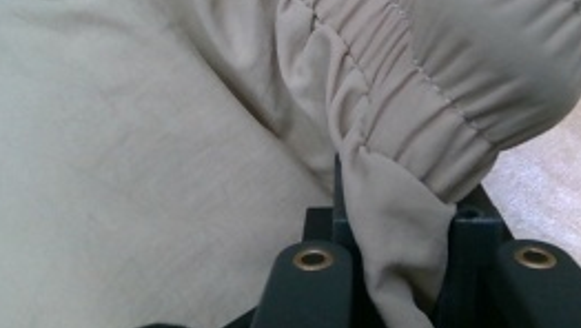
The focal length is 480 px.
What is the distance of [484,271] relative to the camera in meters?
0.069

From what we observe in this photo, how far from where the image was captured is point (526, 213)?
0.109 meters

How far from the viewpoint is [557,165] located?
0.112m

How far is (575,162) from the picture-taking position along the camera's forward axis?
111 millimetres

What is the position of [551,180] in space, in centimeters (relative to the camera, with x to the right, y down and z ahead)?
(6.4, 0.4, 11.1)

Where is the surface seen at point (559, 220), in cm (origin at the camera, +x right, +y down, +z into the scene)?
(6.4, 1.4, 10.8)

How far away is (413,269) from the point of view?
74 millimetres

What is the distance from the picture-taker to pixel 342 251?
2.82 inches

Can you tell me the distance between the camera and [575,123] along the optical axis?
115mm

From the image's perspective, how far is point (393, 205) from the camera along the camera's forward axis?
0.249 feet

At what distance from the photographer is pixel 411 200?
76mm

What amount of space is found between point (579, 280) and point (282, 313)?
3.9 centimetres

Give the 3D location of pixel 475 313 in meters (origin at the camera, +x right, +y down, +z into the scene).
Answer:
(0.029, 0.023, 0.073)
